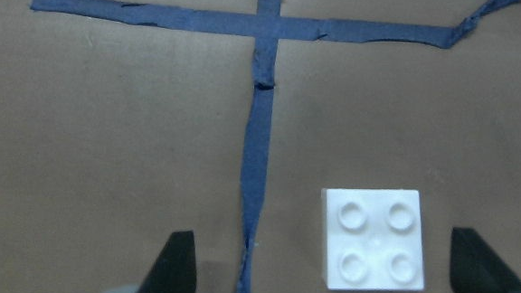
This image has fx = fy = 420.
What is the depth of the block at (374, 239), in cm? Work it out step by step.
Physical size ≈ 3.3 cm
Endpoints: (324, 239), (421, 239)
Size in the image = 421 − 324 = 97 px
Distance = focal length × physical size ÷ size in the image = 420 × 3.3 ÷ 97 = 14.3 cm
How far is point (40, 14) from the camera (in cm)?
18.3
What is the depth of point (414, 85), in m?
0.175
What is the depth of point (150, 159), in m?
0.168
